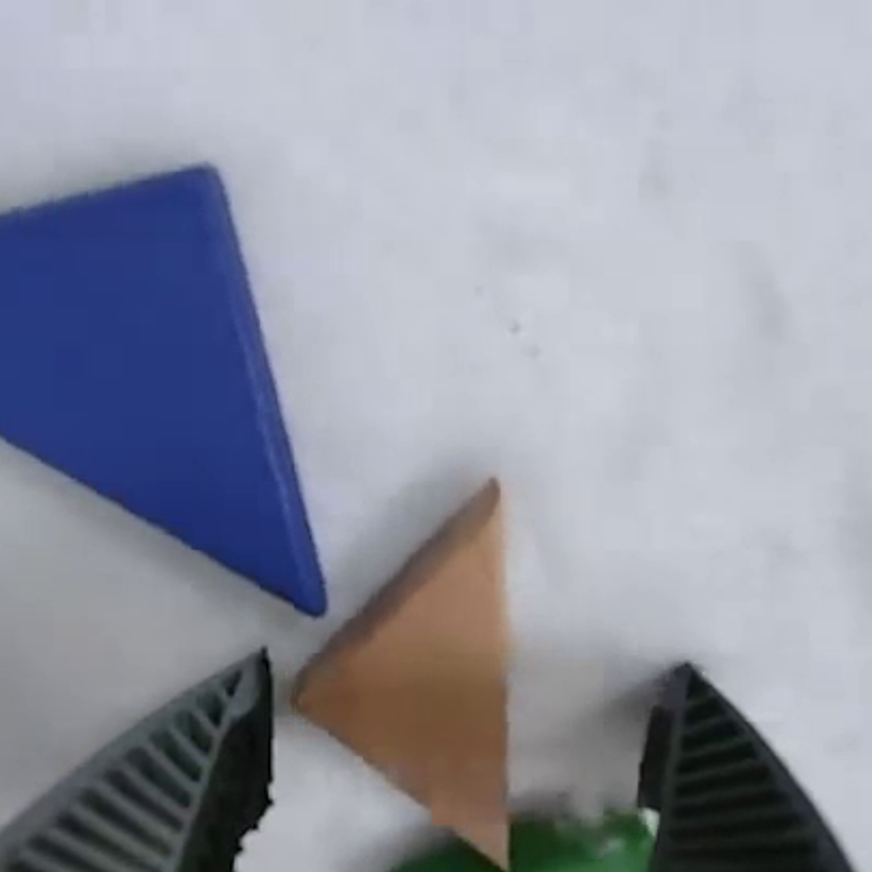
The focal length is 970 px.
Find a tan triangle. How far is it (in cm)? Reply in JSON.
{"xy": [407, 681], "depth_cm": 10.6}
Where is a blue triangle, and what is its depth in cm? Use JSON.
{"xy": [82, 323], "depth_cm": 9.0}
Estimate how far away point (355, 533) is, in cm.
10.7
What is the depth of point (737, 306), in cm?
9.7
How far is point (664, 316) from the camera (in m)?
0.098
